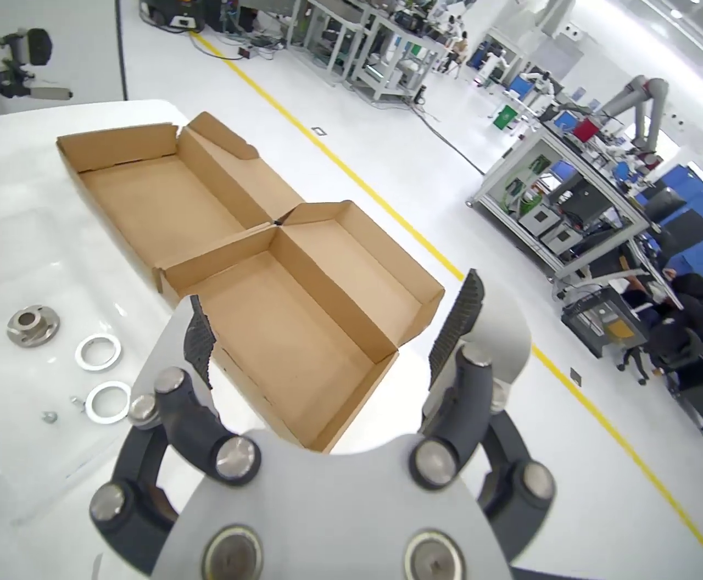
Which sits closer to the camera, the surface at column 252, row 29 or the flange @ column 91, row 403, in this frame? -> the flange @ column 91, row 403
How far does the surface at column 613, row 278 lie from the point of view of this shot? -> 209.9 centimeters
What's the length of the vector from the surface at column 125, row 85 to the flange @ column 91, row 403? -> 98.6 centimeters
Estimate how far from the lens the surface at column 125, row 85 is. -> 78.3 centimeters
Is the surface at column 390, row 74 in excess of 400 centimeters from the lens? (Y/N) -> N
